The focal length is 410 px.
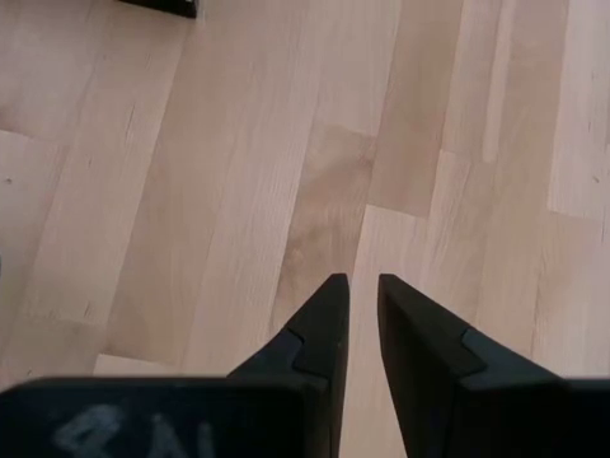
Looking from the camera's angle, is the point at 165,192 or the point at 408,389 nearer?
the point at 408,389

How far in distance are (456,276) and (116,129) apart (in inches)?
9.58

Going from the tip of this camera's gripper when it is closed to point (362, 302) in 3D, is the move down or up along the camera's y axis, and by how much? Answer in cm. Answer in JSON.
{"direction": "down", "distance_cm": 3.0}

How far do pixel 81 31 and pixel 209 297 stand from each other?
0.600 feet

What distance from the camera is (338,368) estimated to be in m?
0.065

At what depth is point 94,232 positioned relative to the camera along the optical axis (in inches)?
9.82

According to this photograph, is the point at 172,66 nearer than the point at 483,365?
No

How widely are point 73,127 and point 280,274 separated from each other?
153 mm

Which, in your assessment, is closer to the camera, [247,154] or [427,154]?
[247,154]

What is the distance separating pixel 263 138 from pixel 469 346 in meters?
0.227

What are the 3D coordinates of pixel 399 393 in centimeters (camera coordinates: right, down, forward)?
(2.0, 3.5, 8.7)

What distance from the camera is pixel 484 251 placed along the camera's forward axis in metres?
0.289

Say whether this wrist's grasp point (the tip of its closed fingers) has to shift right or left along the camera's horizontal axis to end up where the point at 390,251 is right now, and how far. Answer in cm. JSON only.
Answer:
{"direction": "right", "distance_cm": 4.2}

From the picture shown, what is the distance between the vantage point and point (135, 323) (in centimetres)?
24.7

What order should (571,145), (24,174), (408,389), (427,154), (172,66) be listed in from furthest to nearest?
(571,145)
(427,154)
(172,66)
(24,174)
(408,389)

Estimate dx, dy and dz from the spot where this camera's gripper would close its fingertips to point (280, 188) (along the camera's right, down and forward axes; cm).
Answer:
(-3.3, -4.4, 16.2)

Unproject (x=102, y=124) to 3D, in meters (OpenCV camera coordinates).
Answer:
(-0.123, -0.064, 0.257)

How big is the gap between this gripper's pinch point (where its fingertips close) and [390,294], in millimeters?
17

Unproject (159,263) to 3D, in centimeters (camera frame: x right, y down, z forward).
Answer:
(-8.7, 2.1, 25.3)

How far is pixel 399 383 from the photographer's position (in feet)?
0.283

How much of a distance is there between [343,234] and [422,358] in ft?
0.666

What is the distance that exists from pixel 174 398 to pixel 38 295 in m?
0.251

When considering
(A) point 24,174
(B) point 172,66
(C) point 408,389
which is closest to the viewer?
(C) point 408,389

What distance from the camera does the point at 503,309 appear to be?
286mm

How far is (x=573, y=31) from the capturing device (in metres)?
0.324

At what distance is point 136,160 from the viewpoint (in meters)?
0.258

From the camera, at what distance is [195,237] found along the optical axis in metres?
0.258
